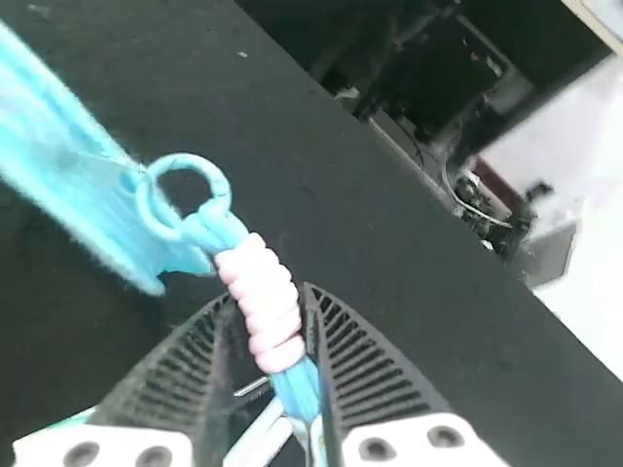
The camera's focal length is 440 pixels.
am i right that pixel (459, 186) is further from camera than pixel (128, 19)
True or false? True.
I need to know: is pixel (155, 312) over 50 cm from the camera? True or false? False.
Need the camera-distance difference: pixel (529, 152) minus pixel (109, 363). Around 118.3 cm, I think.
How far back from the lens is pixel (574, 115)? It's roughly 132.7 cm from the lens.
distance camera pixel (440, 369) About 39.4 cm.
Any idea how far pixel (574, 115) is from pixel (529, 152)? It's about 17.9 cm.
